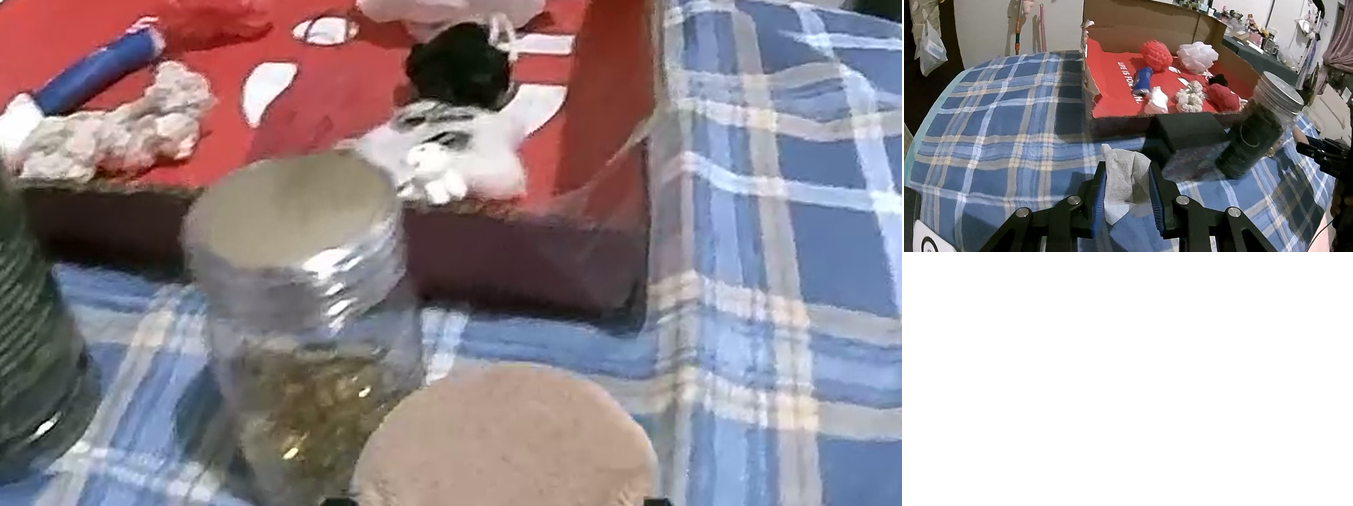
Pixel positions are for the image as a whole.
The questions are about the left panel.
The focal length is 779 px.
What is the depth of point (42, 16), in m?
0.355
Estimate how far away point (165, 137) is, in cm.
25.9
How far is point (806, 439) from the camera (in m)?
0.192
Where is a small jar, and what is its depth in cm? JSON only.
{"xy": [309, 334], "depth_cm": 13.3}
